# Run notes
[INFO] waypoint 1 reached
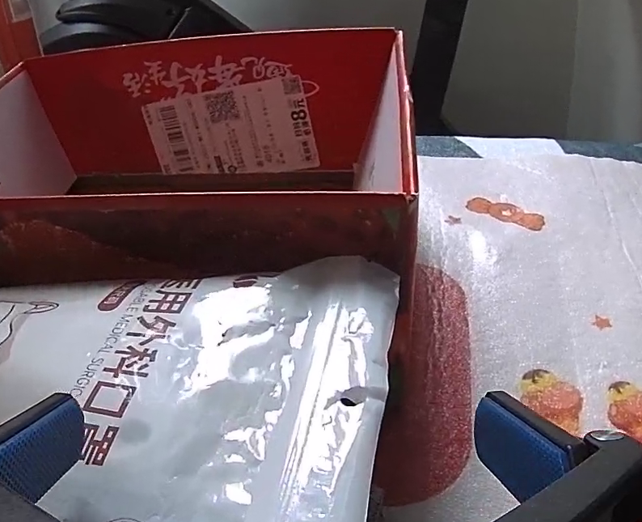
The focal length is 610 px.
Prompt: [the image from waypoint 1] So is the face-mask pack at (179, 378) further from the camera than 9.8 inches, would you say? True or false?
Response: false

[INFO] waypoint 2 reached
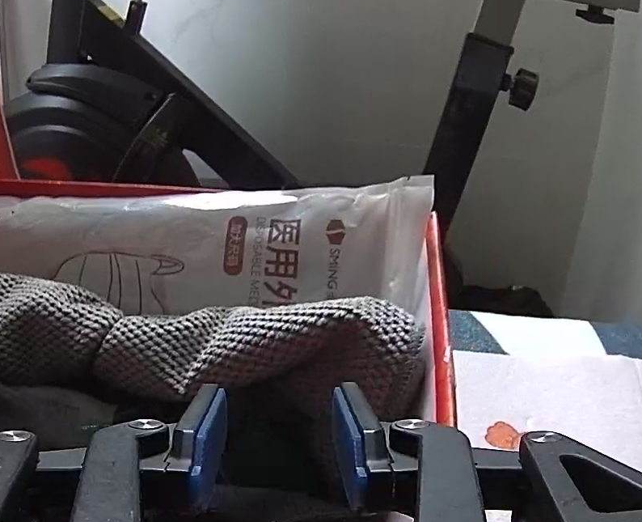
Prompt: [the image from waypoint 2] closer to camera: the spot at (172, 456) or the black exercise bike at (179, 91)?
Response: The spot at (172, 456) is the nearer one.

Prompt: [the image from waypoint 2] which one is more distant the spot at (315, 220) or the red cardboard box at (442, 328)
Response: I think the spot at (315, 220).

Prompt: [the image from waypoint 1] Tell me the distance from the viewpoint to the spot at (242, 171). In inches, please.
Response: It's roughly 18.5 inches from the lens.

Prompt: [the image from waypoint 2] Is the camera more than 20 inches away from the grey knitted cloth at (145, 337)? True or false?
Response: false

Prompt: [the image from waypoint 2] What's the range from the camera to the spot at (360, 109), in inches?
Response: 41.3 inches, roughly.

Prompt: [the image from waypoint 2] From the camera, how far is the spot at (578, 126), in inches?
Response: The spot at (578, 126) sits about 39.0 inches away.

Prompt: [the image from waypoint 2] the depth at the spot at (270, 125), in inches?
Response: Looks like 43.4 inches.

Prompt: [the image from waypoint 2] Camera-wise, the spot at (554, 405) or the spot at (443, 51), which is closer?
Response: The spot at (554, 405) is closer to the camera.

